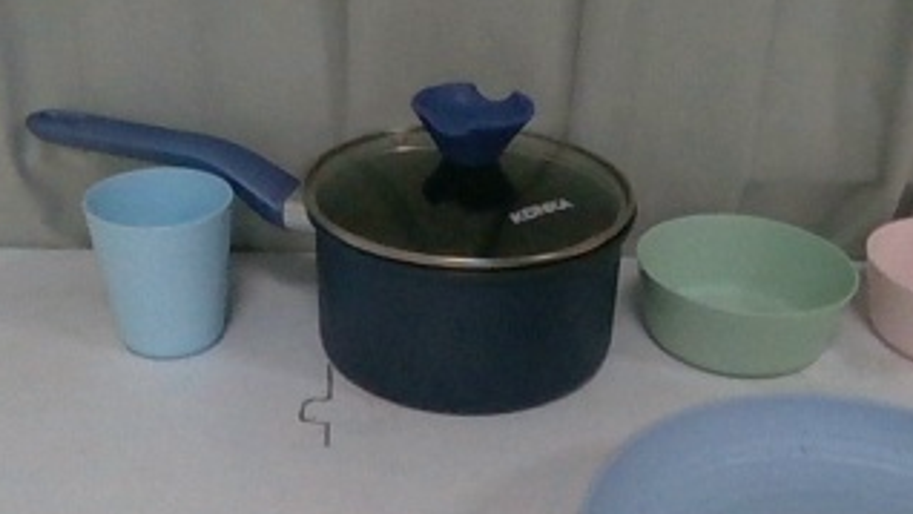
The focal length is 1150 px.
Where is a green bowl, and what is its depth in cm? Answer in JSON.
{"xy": [747, 271], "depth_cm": 67.4}
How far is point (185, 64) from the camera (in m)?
0.63
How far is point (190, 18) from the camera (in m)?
0.61
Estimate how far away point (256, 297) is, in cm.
67.1
